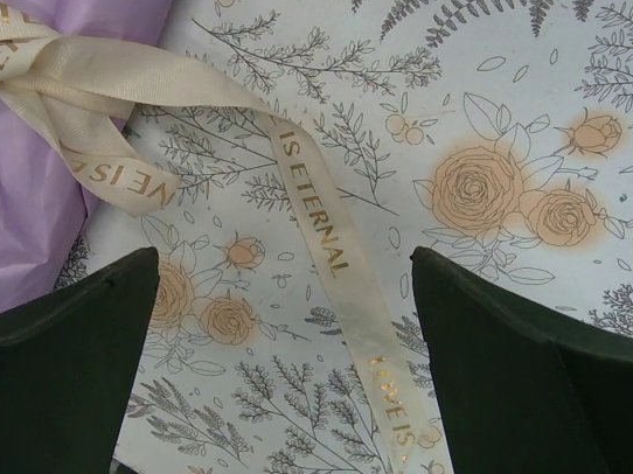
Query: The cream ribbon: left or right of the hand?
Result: left
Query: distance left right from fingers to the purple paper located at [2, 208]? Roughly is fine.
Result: left: 13 cm
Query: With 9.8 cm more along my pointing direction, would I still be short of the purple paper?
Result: nope
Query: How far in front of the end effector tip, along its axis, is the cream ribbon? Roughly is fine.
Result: 7 cm
